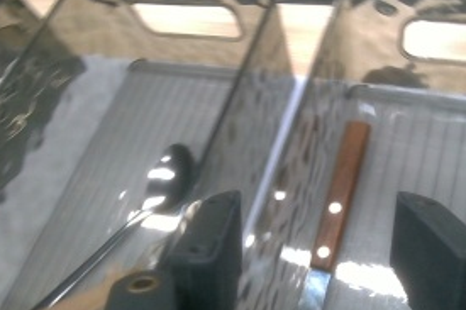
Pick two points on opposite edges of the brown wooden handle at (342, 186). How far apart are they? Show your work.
Actual span ≈ 9.6 cm
Edge pixels: (321, 268), (360, 122)
Apparent span = √((360 − 321)² + (268 − 122)²) = 151 px
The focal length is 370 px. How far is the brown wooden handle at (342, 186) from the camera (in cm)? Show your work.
Distance = focal length × actual span / apparent span = 370 × 9.6 / 151 = 23.5 cm
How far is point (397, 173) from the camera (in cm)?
23.2
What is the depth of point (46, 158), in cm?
25.7
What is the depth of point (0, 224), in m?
0.24
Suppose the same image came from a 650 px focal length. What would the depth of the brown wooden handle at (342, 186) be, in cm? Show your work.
Distance = focal length × actual span / apparent span = 650 × 9.6 / 151 = 41.3 cm
